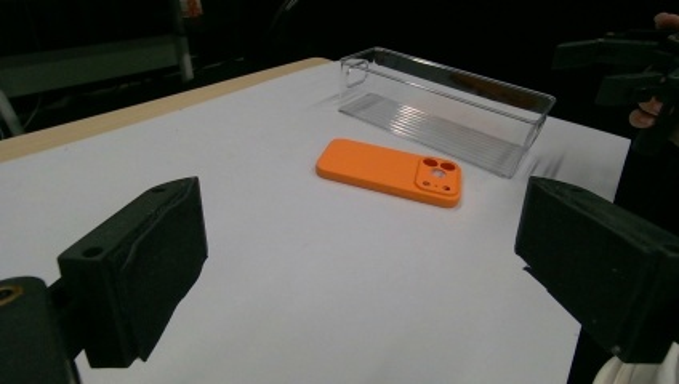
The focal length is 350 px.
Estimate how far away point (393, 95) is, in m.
0.468
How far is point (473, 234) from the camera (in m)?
0.318
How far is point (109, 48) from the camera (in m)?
1.501
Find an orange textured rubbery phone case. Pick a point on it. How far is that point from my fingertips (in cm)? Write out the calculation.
Where the fingertips would meet: at (371, 211), depth ≈ 11.2 cm
Orange textured rubbery phone case: at (418, 178), depth ≈ 35.9 cm
Ahead = object depth - fingertip depth = 35.9 - 11.2 = 24.7 cm
Right of the fingertips ≈ 7.3 cm
Down from the fingertips ≈ -2.0 cm
Distance = sqrt(ahead^2 + right^2 + down^2) = sqrt(24.7^2 + 7.3^2 + (-2.0)^2) = 25.8 cm
